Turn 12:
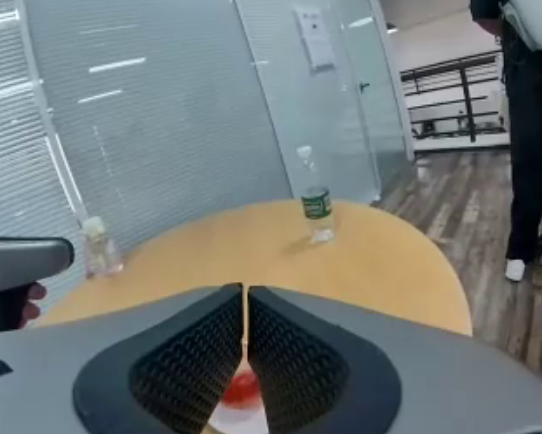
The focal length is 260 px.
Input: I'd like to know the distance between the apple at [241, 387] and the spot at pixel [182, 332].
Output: Close to 27 centimeters.
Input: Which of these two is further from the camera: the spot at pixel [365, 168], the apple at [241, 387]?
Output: It's the spot at pixel [365, 168].
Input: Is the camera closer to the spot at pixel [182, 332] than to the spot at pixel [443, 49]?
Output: Yes.
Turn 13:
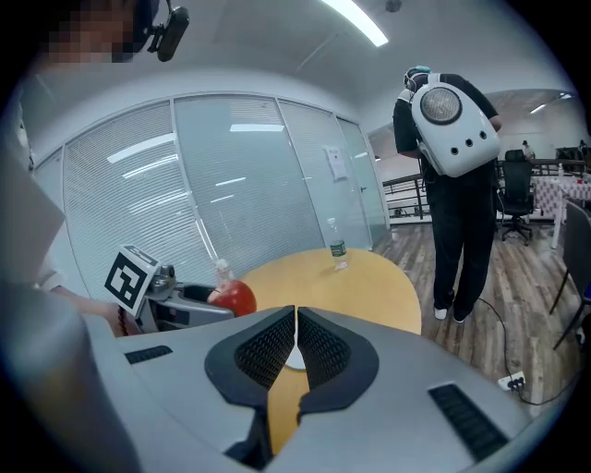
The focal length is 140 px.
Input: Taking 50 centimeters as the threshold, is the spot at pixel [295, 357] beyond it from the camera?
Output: No.
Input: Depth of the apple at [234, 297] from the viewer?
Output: I'd say 18 centimeters.
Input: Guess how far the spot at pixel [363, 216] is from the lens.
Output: About 206 centimeters.
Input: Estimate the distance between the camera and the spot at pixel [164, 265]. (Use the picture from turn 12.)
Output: The depth is 74 centimeters.
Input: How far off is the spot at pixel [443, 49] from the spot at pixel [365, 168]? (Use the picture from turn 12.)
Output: That's roughly 323 centimeters.
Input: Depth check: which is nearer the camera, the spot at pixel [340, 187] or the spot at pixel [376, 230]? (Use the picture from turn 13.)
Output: Going with the spot at pixel [340, 187].
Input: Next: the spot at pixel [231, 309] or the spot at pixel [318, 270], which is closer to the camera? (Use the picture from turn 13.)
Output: Should be the spot at pixel [231, 309].
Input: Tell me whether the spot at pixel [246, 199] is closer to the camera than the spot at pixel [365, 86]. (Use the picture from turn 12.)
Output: Yes.
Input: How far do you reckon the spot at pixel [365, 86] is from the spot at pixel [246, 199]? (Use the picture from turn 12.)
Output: 157 centimeters or so.
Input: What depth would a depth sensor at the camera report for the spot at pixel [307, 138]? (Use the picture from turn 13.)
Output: Around 144 centimeters.
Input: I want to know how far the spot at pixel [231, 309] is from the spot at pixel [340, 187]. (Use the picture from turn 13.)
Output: About 186 centimeters, straight-line.
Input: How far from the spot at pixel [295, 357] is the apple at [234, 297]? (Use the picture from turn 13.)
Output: Looks like 23 centimeters.
